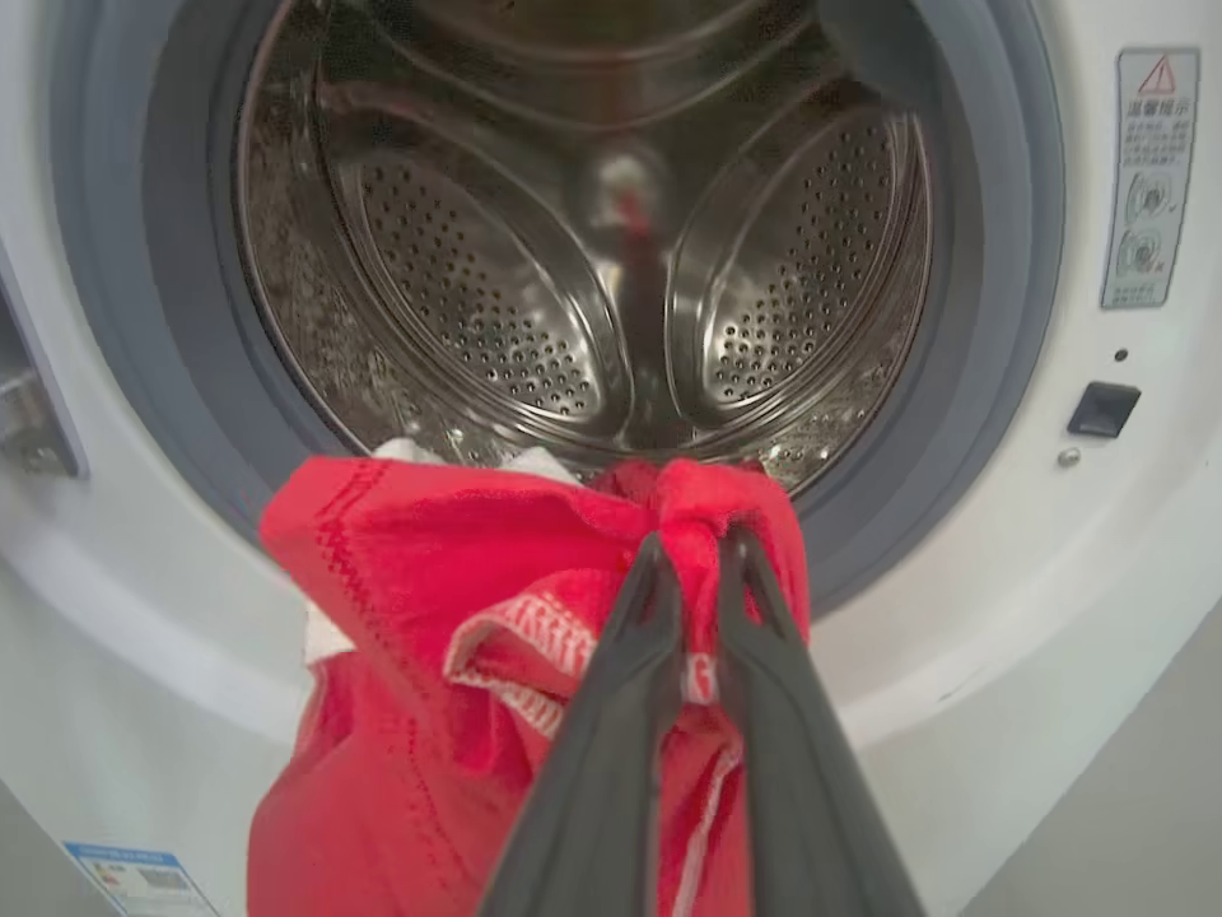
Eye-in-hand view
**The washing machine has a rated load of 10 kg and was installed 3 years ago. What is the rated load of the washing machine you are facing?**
10 kg

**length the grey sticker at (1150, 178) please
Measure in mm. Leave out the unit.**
82

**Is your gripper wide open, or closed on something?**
Closed on something

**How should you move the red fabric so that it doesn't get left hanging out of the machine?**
Push it fully inside

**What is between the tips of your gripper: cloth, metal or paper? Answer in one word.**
Cloth

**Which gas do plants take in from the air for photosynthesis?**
Carbon dioxide

